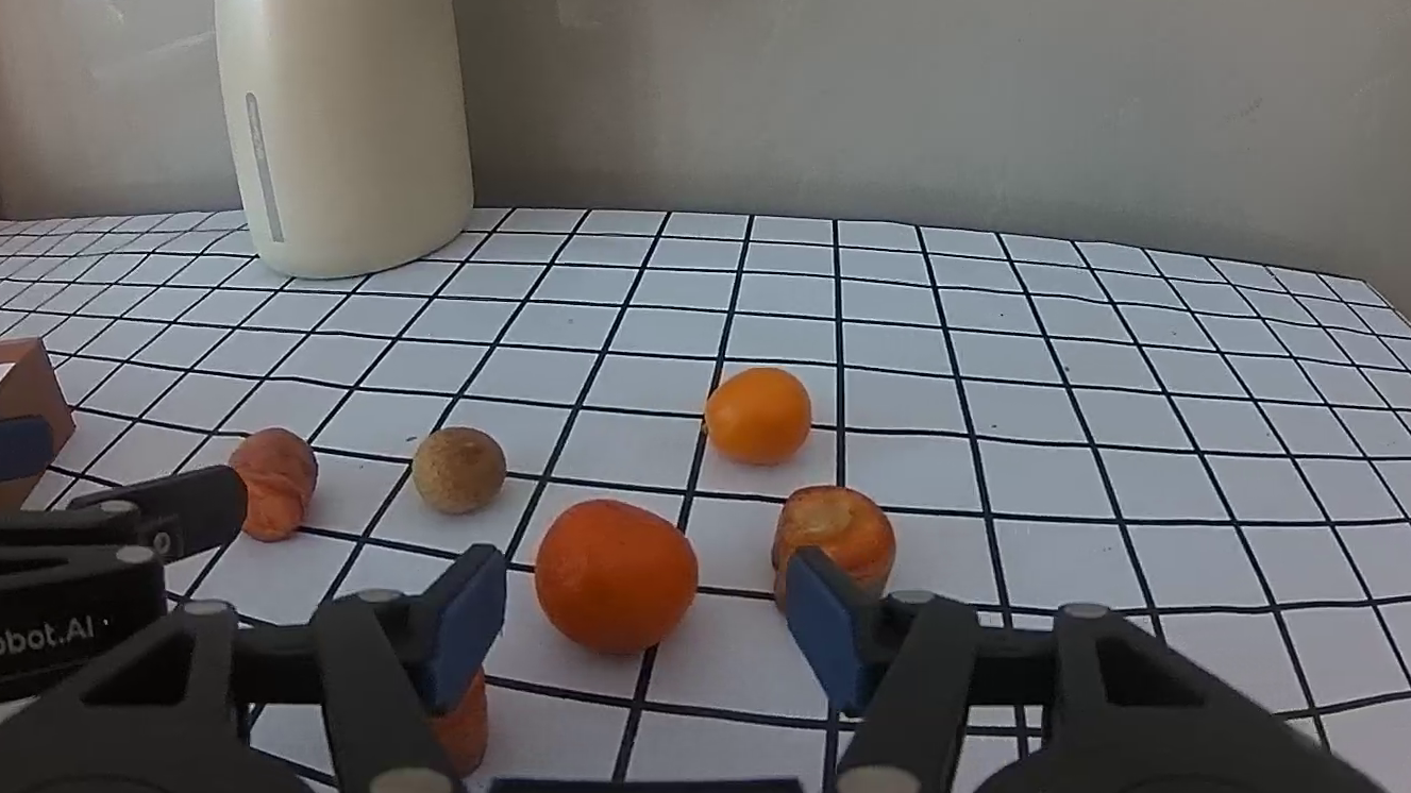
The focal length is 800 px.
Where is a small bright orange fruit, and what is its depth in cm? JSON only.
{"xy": [758, 418], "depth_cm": 24.3}
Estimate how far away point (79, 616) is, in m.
0.088
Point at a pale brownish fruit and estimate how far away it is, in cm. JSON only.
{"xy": [456, 467], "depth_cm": 23.0}
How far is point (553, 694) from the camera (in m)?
0.183
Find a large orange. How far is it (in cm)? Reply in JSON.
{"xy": [616, 572], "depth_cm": 17.9}
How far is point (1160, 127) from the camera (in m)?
0.383
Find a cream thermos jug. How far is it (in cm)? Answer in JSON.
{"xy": [338, 58], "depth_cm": 33.6}
